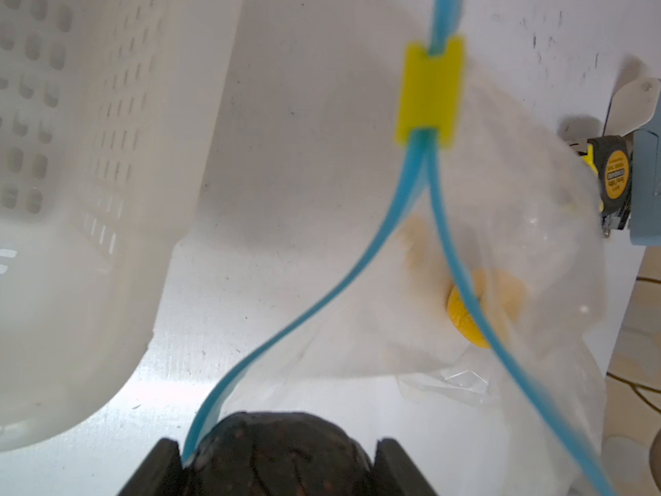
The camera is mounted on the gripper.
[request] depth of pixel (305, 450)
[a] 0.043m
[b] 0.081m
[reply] b
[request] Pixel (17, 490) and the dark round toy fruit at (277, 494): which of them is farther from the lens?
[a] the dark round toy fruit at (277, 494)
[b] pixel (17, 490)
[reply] b
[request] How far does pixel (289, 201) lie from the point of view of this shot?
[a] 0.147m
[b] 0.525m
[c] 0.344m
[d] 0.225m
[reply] d
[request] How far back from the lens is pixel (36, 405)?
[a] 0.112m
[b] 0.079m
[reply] b
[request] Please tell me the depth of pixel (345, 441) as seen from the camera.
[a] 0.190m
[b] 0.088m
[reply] b
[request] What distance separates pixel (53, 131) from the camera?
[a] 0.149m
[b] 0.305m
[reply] a
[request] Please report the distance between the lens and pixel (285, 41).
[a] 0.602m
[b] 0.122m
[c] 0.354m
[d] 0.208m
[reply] d
